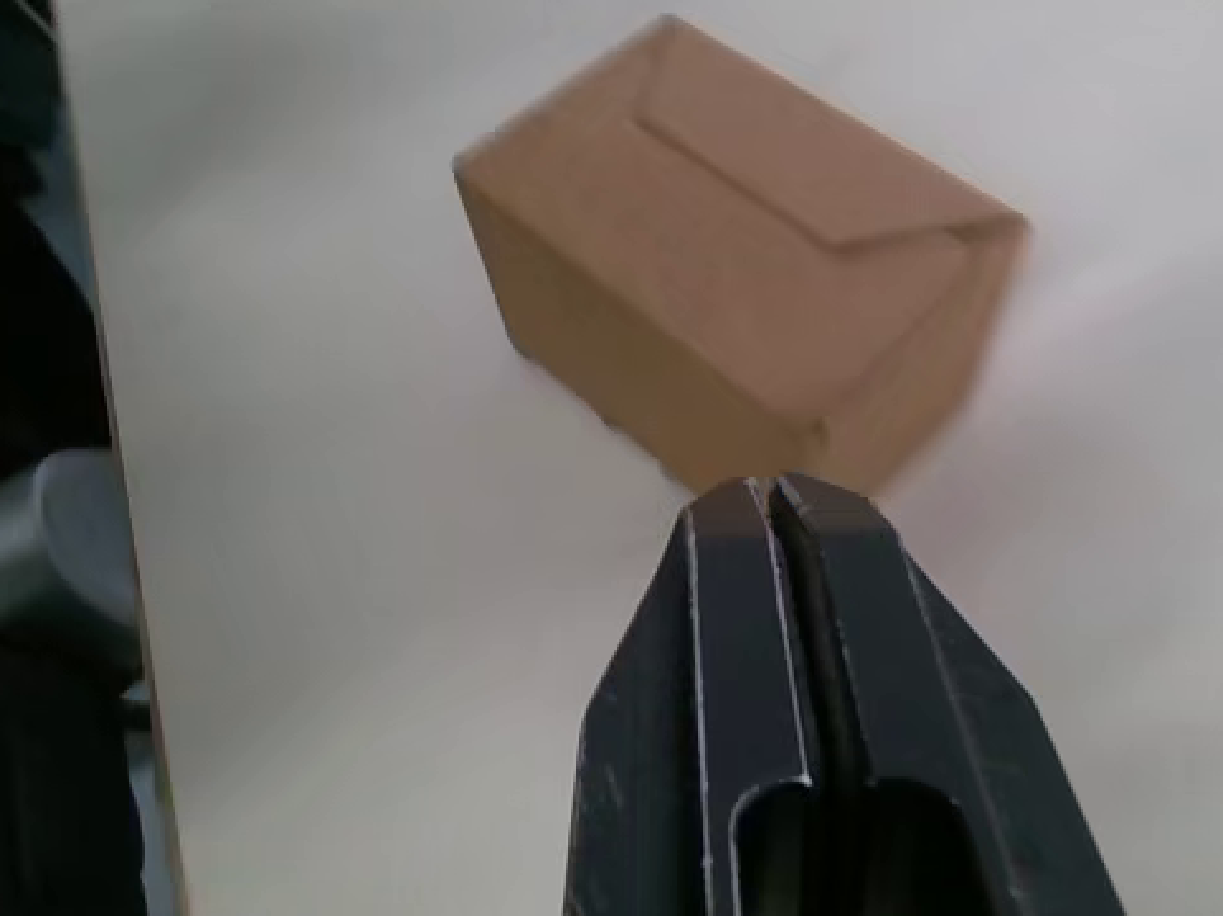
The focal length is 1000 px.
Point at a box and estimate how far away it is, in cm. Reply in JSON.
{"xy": [757, 280], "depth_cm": 19.7}
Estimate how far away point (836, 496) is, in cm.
8.3
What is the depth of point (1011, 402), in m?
0.238
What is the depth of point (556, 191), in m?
0.213
